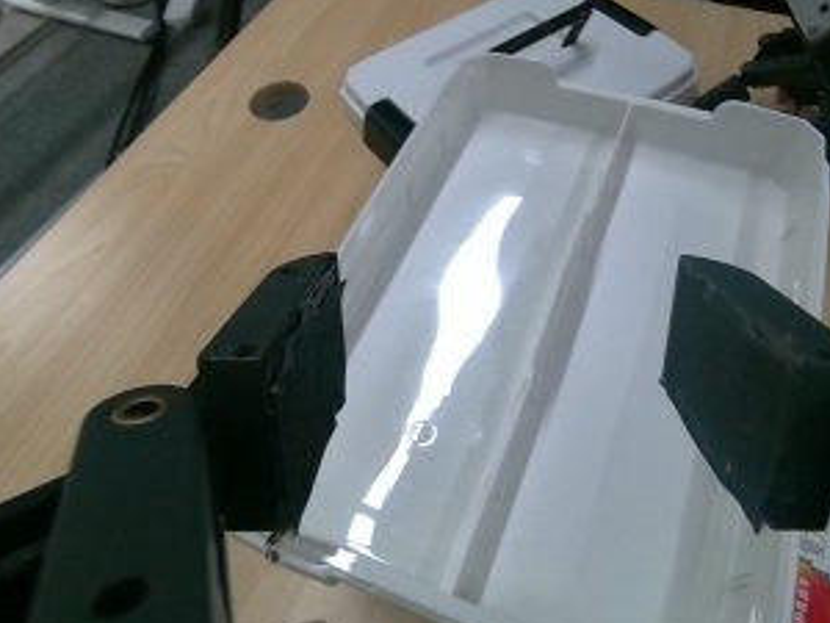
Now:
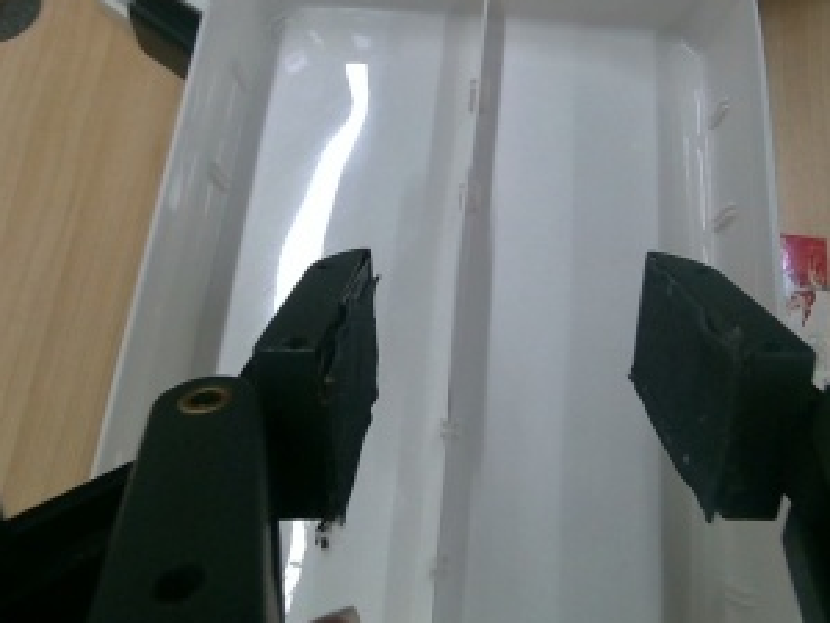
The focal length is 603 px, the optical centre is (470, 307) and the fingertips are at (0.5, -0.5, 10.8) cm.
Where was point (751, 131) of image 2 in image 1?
[807, 239]
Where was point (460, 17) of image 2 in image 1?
[605, 137]
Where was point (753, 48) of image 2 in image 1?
[822, 184]
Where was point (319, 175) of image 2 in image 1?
[478, 222]
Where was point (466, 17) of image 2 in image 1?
[608, 137]
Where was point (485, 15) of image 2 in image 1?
[622, 132]
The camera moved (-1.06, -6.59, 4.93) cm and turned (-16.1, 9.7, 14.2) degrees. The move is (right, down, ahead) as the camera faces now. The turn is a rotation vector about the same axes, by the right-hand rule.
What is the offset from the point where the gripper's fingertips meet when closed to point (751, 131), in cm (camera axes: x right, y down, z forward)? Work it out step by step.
Same point in image 1: (807, 239)
Lens distortion: small
With the camera's turn undone = (807, 239) rotated by (16.1, -9.7, -14.2) degrees = (660, -2)
Shift in y = -2 − 131 = -133 px
Pixels from centre = -2 − 307 = -309 px
Depth = (focal length × move down − pixels from centre × move ahead) ÷ shift = (603 × (-6.59) − (-309) × 4.93) ÷ (-133) = (-3973.77 − (-1523.37)) ÷ (-133) = -2450.4 ÷ (-133) = 18.4 cm
Right of the camera = (x − centre x) × depth ÷ focal length = (751 − 470) × 18.4 ÷ 603 = 8.6 cm
Down from the camera = (y − centre y) × depth ÷ focal length = (131 − 307) × 18.4 ÷ 603 = -5.4 cm
Offset = (right, down, depth) − fingertips = (8.6, -5.4, 18.4) − (0.5, -0.5, 10.8) = (8.1, -4.9, 7.6) cm
Between the fingers? no
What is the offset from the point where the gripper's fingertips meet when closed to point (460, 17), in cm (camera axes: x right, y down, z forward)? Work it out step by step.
Same point in image 1: (605, 137)
Lens distortion: small
With the camera's turn undone = (605, 137) rotated by (16.1, -9.7, -14.2) degrees = (439, -81)
Shift in y = -81 − 17 = -98 px
Pixels from centre = -81 − 307 = -388 px
Depth = (focal length × move down − pixels from centre × move ahead) ÷ shift = (603 × (-6.59) − (-388) × 4.93) ÷ (-98) = (-3973.77 − (-1912.84)) ÷ (-98) = -2060.93 ÷ (-98) = 21.0 cm
Right of the camera = (x − centre x) × depth ÷ focal length = (460 − 470) × 21.0 ÷ 603 = -0.3 cm
Down from the camera = (y − centre y) × depth ÷ focal length = (17 − 307) × 21.0 ÷ 603 = -10.1 cm
Offset = (right, down, depth) − fingertips = (-0.3, -10.1, 21.0) − (0.5, -0.5, 10.8) = (-0.8, -9.6, 10.2) cm
Between the fingers? no
